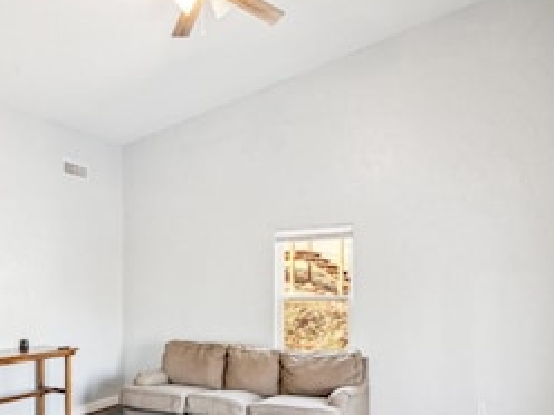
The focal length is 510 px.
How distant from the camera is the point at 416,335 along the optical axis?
4.67m

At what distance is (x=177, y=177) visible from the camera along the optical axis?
610 cm

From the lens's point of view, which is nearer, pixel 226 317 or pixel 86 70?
pixel 86 70

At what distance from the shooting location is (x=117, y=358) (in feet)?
19.6

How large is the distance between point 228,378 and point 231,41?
3.09 meters

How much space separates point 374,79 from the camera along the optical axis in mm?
5268

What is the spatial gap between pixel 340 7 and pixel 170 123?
2.46m

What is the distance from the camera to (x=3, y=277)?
4.76 metres

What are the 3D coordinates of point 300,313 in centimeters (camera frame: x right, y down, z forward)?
(23, 116, 527)

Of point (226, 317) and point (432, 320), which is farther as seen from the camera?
point (226, 317)

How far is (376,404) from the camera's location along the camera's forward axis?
470 centimetres

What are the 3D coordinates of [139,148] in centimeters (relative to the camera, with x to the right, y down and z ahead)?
(-168, -63, 640)

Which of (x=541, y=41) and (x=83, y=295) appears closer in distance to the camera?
(x=541, y=41)

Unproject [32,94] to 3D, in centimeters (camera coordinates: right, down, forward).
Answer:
(-226, -97, 493)

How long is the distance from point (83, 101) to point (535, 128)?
411 cm

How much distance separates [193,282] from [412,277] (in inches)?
97.0

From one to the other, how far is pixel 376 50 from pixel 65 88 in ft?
9.60

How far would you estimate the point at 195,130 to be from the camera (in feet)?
20.0

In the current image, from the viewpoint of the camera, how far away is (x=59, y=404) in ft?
16.7

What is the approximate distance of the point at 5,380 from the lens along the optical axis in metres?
4.54

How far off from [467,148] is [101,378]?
15.1 feet
